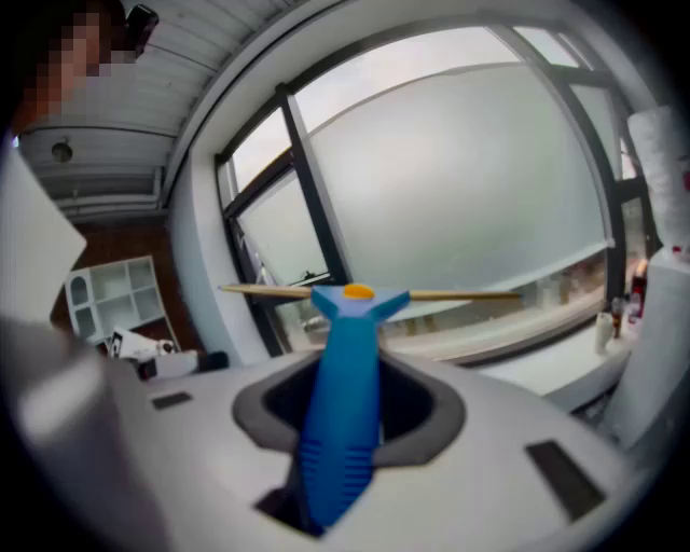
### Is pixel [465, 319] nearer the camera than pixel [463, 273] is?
No

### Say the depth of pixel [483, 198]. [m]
0.593 m

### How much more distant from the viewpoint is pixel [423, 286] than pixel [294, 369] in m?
0.720 m

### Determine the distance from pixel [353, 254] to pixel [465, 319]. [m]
0.789 m

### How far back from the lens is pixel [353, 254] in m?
0.913 m

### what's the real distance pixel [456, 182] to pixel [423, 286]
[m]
0.540 m

